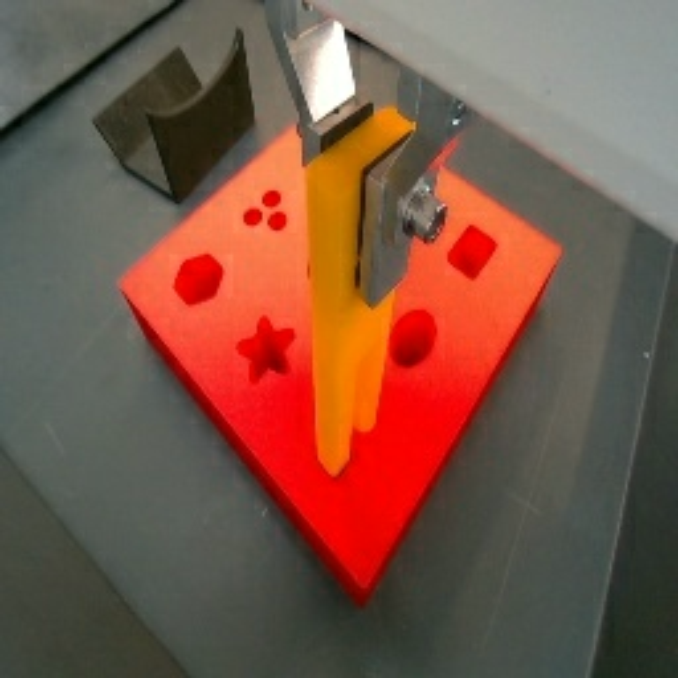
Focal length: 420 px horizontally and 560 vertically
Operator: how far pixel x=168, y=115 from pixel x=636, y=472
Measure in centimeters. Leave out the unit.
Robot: 41.3
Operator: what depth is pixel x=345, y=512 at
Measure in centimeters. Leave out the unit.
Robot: 22.3
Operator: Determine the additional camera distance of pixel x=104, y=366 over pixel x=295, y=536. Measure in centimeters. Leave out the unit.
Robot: 5.9
